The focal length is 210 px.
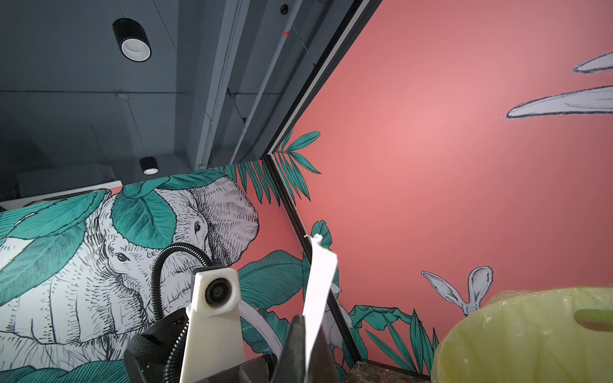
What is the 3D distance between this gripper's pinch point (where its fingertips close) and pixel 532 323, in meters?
0.425

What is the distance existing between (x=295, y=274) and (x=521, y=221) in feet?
2.412

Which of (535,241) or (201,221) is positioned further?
(201,221)

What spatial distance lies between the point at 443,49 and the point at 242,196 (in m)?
0.794

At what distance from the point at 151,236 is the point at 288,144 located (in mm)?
607

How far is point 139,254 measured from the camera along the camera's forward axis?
0.684 metres

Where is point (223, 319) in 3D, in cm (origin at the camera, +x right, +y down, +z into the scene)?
(-7.1, 10.1, 18.9)

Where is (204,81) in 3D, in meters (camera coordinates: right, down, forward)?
(-1.158, -1.247, 2.496)

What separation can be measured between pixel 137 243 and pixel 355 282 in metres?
0.770

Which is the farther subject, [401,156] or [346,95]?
[346,95]

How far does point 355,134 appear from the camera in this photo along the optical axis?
2.264ft

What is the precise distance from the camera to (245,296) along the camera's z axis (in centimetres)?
79.4

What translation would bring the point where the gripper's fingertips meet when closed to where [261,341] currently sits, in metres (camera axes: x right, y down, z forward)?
(-0.150, 0.432, 0.674)

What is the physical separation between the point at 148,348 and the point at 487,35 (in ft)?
2.287

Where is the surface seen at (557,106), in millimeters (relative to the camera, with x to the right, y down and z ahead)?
(437, -145, 368)

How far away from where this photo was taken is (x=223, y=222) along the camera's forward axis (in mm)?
849

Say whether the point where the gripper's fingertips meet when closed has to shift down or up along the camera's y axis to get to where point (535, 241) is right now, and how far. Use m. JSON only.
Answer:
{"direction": "down", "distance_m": 0.031}

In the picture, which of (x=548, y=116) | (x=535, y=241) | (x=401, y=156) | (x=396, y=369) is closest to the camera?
(x=548, y=116)

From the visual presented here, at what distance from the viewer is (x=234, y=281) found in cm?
19.2

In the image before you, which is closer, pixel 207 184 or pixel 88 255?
pixel 88 255

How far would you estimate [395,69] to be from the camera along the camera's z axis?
0.555 m

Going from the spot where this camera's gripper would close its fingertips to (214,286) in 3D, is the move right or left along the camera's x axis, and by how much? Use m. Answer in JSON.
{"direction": "left", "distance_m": 0.076}

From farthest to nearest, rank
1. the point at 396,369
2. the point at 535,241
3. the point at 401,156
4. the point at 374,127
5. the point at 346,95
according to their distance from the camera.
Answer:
1. the point at 396,369
2. the point at 346,95
3. the point at 374,127
4. the point at 401,156
5. the point at 535,241

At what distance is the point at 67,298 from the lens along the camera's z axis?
0.574 meters

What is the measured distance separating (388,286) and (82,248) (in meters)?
0.944

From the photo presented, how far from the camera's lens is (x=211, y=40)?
211.4 cm

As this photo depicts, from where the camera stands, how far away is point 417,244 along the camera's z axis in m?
0.612
